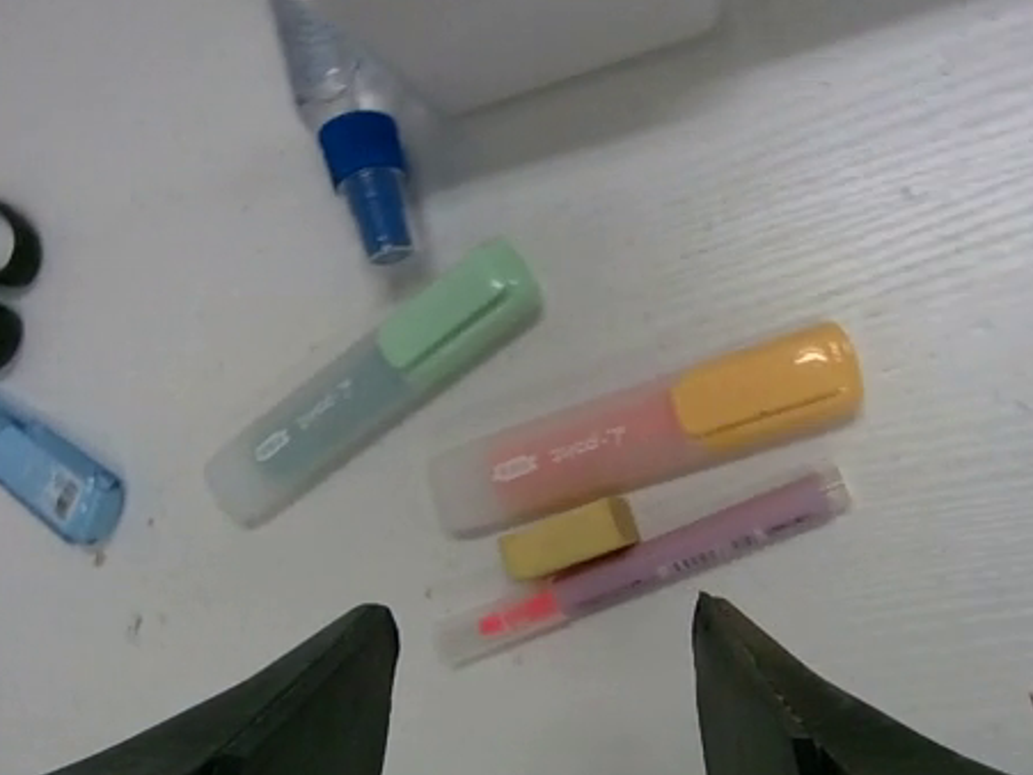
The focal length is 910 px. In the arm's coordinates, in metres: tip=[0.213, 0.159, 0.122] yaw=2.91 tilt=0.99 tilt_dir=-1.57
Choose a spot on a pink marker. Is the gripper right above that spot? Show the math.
Pink marker: pixel (795, 507)
Where the gripper would land: (678, 600)
Offset right in the picture: about 0.033 m
Offset up in the picture: about 0.023 m
Picture right, in the arm's axes = (cos(yaw), sin(yaw)) = (cos(2.91), sin(2.91)) = (-0.973, 0.230)
Picture up, in the arm's axes = (-sin(yaw), cos(yaw)) = (-0.230, -0.973)
Move = offset right * picture right + offset up * picture up = 0.033 * (-0.973, 0.230) + 0.023 * (-0.230, -0.973) = (-0.037, -0.015) m
New position = tip + move = (0.213, 0.159) + (-0.037, -0.015) = (0.176, 0.144) m
Distance to move = sqrt((-0.037)^2 + (-0.015)^2) = 0.040 m
Lined up (within 0.02 m)? 0.040 >= 0.02, so no
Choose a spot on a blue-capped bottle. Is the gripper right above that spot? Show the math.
Blue-capped bottle: pixel (337, 85)
Where the gripper would land: (678, 600)
Offset right in the picture: about -0.084 m
Offset up in the picture: about 0.142 m
Picture right, in the arm's axes = (cos(yaw), sin(yaw)) = (cos(2.91), sin(2.91)) = (-0.973, 0.230)
Picture up, in the arm's axes = (-sin(yaw), cos(yaw)) = (-0.230, -0.973)
Move = offset right * picture right + offset up * picture up = -0.084 * (-0.973, 0.230) + 0.142 * (-0.230, -0.973) = (0.049, -0.157) m
New position = tip + move = (0.213, 0.159) + (0.049, -0.157) = (0.262, 0.002) m
Distance to move = sqrt(0.049^2 + (-0.157)^2) = 0.164 m
Lined up (within 0.02 m)? 0.164 >= 0.02, so no
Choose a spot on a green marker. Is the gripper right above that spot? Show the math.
Green marker: pixel (445, 331)
Where the gripper would land: (678, 600)
Offset right in the picture: about -0.057 m
Offset up in the picture: about 0.074 m
Picture right, in the arm's axes = (cos(yaw), sin(yaw)) = (cos(2.91), sin(2.91)) = (-0.973, 0.230)
Picture up, in the arm's axes = (-sin(yaw), cos(yaw)) = (-0.230, -0.973)
Move = offset right * picture right + offset up * picture up = -0.057 * (-0.973, 0.230) + 0.074 * (-0.230, -0.973) = (0.038, -0.085) m
New position = tip + move = (0.213, 0.159) + (0.038, -0.085) = (0.251, 0.074) m
Distance to move = sqrt(0.038^2 + (-0.085)^2) = 0.093 m
Lined up (within 0.02 m)? 0.093 >= 0.02, so no
